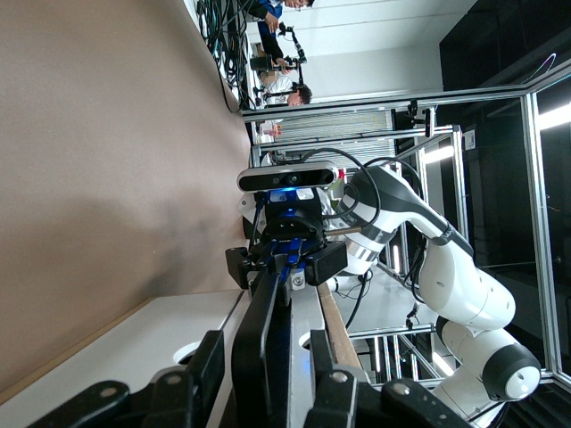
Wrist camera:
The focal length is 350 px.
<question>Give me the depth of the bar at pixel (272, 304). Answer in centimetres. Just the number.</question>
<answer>17.8</answer>
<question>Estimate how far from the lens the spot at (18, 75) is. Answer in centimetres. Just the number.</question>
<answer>23.7</answer>
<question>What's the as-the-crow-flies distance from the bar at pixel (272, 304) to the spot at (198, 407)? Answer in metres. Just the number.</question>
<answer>0.066</answer>
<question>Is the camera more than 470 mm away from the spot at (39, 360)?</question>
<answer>no</answer>
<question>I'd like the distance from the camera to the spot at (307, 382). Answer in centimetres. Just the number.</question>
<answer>17.4</answer>
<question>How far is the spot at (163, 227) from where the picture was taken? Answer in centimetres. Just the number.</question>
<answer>47.7</answer>
